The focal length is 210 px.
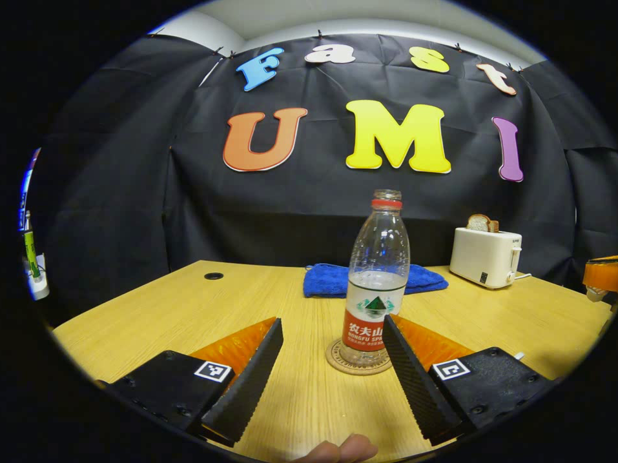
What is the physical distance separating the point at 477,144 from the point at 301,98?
621 mm

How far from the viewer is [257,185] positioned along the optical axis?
58.6 centimetres

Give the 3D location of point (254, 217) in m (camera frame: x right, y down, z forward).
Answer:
(-0.162, -0.046, 0.592)

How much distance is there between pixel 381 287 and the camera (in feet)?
0.55

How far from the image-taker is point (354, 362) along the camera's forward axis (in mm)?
176

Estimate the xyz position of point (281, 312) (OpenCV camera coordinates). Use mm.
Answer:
(-49, 152, 319)

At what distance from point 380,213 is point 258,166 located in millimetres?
507

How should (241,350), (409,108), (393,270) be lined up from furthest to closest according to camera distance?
(409,108) > (393,270) > (241,350)

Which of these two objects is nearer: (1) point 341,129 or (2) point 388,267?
(2) point 388,267

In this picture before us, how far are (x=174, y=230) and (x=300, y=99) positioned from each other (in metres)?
0.67

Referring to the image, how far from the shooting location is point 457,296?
325mm

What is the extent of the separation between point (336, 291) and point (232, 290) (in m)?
0.22

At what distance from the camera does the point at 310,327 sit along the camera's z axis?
26.6 cm

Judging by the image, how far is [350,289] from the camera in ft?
0.61

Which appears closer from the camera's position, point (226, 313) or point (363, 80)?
point (226, 313)

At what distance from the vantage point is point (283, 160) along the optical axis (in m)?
0.58

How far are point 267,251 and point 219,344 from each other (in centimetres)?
51.0

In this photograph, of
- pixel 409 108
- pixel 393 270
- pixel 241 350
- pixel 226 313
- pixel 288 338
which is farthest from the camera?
pixel 409 108

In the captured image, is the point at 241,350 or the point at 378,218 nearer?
the point at 241,350

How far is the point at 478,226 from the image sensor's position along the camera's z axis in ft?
1.35

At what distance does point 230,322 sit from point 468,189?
2.315 ft

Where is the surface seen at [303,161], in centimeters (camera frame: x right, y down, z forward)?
(-2.1, -22.9, 56.7)

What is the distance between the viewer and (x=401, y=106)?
0.49 m
